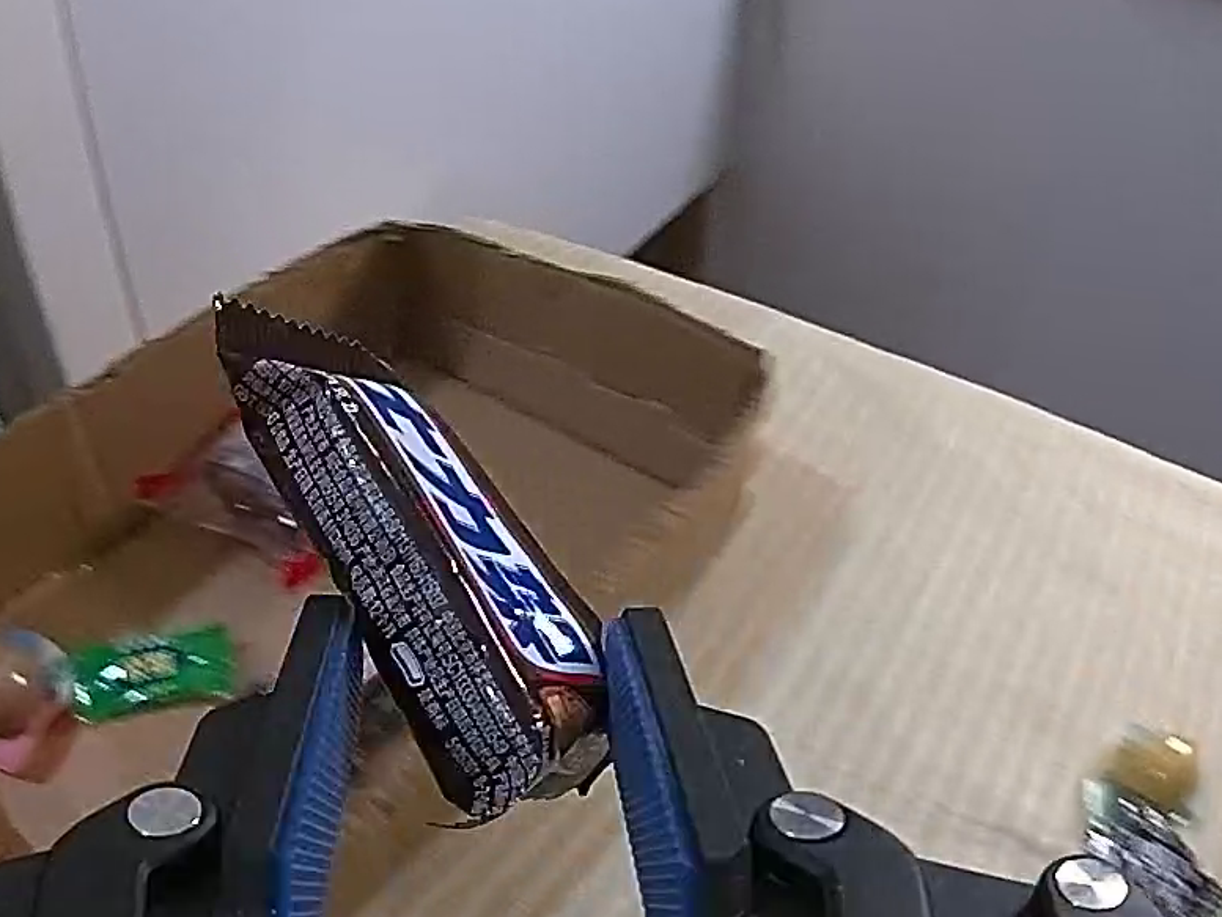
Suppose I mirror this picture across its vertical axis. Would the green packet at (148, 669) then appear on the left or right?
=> Right
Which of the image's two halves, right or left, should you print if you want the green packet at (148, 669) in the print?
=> Left
